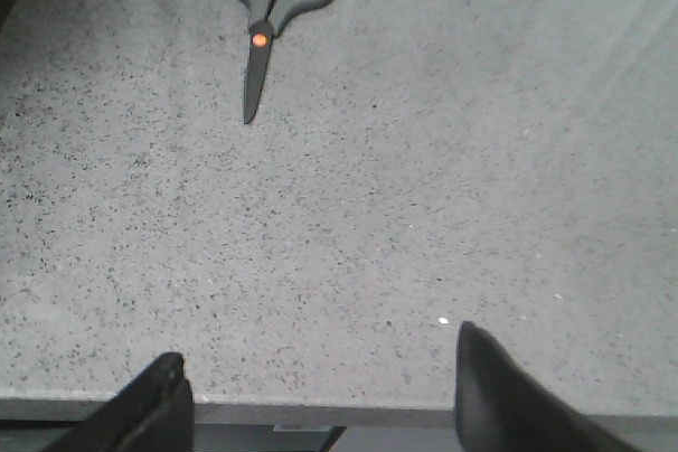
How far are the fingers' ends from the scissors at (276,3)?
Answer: The scissors at (276,3) is 0.386 m away.
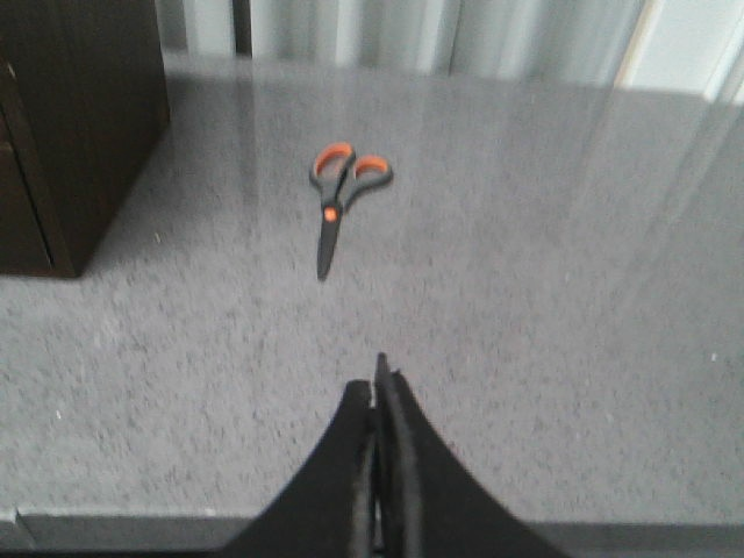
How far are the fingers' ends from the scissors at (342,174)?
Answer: The scissors at (342,174) is 0.446 m away.
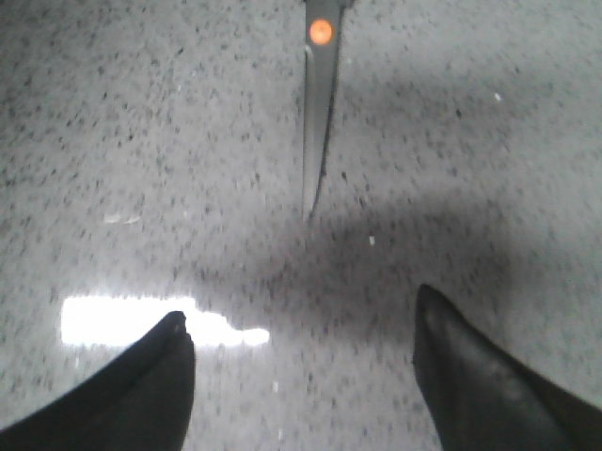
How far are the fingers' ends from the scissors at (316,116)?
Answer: The scissors at (316,116) is 0.118 m away.
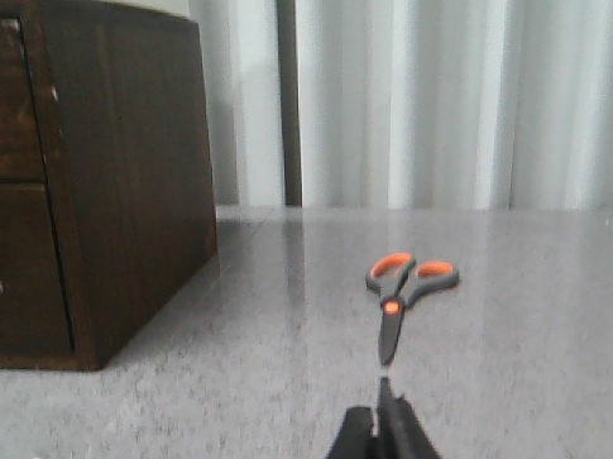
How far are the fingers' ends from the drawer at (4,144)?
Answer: The drawer at (4,144) is 0.311 m away.
